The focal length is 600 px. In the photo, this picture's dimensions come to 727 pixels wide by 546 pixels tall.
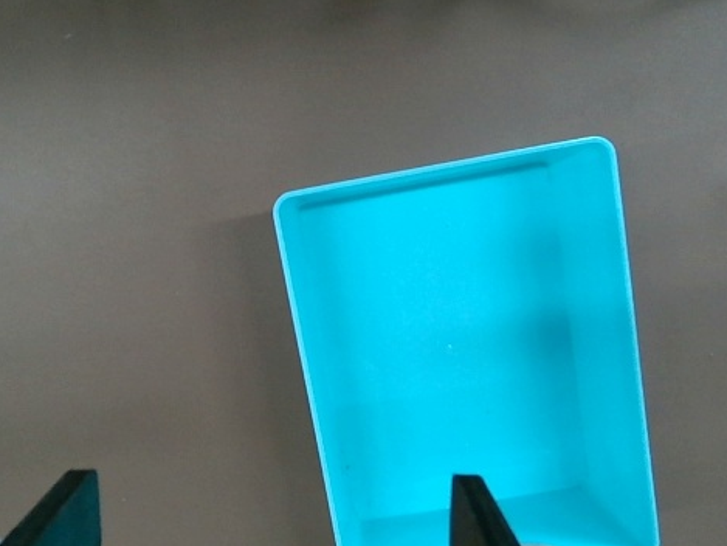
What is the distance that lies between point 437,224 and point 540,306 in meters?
0.12

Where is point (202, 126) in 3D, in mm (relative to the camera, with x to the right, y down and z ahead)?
(-138, -126, 504)

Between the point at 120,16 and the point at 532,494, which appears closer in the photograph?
the point at 120,16

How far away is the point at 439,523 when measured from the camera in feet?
1.76

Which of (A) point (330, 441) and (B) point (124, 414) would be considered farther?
(B) point (124, 414)

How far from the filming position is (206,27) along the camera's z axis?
1.620 ft

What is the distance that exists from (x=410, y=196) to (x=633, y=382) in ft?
0.73

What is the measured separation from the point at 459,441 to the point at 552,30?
14.32 inches

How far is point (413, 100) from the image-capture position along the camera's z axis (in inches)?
20.10

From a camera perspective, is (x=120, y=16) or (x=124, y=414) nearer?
(x=120, y=16)

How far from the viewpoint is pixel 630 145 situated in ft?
1.72

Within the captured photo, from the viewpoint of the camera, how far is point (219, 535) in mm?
550

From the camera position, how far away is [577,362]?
1.764 ft

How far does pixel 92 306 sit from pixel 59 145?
0.14 metres

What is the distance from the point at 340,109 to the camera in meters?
0.51

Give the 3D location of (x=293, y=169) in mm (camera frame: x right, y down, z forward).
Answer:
(-61, -89, 512)

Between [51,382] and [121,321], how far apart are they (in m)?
0.09

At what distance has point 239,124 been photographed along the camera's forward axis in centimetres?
50.5

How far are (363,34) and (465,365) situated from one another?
0.30 meters

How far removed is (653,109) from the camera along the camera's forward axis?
1.715ft

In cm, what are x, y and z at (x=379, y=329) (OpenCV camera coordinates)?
(1.3, 5.0, 53.3)
